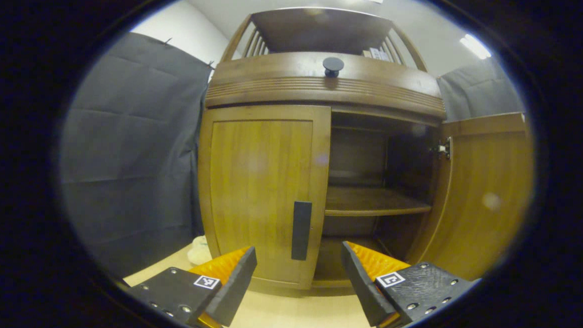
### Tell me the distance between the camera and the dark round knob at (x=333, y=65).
24.3 centimeters.

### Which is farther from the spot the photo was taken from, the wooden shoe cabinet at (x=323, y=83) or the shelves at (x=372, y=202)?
The shelves.

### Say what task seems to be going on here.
The gripper seems to be opening or closing the doors of a wooden cabinet.

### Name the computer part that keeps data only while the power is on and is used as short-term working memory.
RAM

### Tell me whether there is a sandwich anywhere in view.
No, there is no sandwich in view.

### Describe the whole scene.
A two-jaw gripper with orange inner parts faces a brown wooden cabinet that has a drawer on top and two doors below. The right door is open, showing a shelf inside, while the left door is shut. Dark fabric hangs on both sides of the cabinet, and the wide-angle view is ringed in black.

